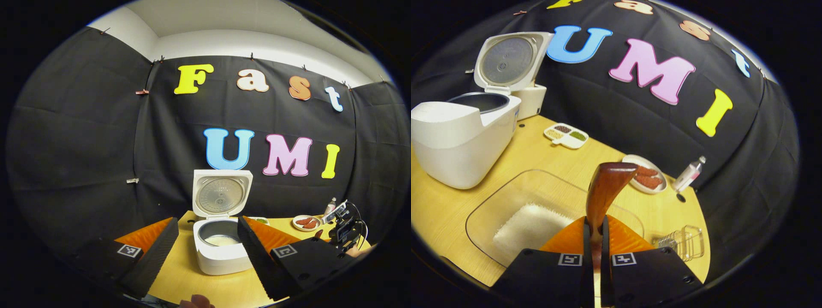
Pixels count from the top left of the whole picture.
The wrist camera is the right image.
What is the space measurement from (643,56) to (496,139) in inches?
27.14

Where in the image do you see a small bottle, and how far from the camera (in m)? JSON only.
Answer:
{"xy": [689, 173], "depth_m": 0.495}

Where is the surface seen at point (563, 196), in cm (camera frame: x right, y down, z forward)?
(-11.7, 11.0, 28.0)

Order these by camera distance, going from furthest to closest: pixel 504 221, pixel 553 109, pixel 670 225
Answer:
pixel 553 109, pixel 670 225, pixel 504 221

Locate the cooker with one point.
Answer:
[457, 137]

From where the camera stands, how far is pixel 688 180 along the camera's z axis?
1.641 ft

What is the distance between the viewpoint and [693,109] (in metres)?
0.595

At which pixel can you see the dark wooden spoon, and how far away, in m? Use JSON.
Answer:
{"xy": [605, 190], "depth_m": 0.094}

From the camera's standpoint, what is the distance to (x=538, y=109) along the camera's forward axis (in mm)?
536

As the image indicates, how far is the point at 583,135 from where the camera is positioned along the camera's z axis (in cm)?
56.1

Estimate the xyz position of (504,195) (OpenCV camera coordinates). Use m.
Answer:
(-0.220, 0.096, 0.193)

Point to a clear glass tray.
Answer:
[512, 202]

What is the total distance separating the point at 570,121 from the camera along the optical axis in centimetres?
67.4

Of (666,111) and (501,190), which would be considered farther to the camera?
(666,111)

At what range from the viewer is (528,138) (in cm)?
39.7

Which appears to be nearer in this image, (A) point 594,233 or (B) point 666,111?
(A) point 594,233

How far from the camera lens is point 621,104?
61.7 centimetres

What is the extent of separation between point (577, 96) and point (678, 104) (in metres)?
0.502

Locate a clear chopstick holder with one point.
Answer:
(682, 241)

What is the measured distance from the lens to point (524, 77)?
254 mm

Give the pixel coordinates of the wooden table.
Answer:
(449, 205)

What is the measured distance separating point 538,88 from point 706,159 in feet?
3.230

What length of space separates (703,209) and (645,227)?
2.319 feet
